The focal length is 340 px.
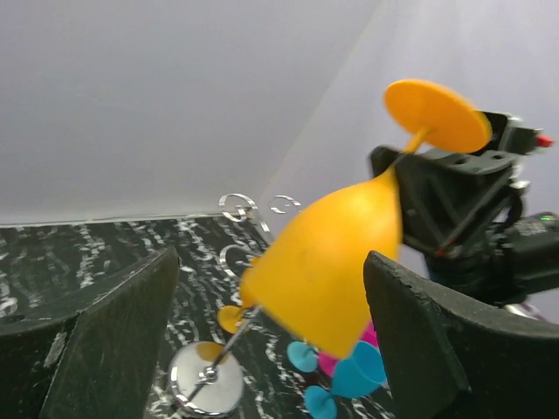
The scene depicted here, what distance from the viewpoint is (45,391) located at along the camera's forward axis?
6.6 centimetres

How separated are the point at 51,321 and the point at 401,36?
3.038 feet

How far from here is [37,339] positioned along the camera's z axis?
62mm

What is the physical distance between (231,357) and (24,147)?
1.785ft

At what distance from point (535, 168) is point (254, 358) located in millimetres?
658

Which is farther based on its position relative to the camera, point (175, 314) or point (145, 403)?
point (175, 314)

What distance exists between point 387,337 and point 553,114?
0.712 metres

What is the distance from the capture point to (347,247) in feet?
0.642

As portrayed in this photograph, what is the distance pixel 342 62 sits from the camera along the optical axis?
3.094ft

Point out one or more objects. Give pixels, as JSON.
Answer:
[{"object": "glass", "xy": [335, 262]}]

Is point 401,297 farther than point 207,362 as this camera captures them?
No

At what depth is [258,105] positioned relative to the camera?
881 millimetres

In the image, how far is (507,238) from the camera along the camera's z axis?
1.012ft

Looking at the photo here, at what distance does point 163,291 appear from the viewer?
0.131 m

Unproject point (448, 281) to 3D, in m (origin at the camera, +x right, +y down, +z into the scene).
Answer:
(0.162, 0.064, 0.313)

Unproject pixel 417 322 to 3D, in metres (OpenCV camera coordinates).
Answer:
(0.039, 0.030, 0.093)

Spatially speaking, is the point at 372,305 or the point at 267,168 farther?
the point at 267,168

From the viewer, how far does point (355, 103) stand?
902 mm
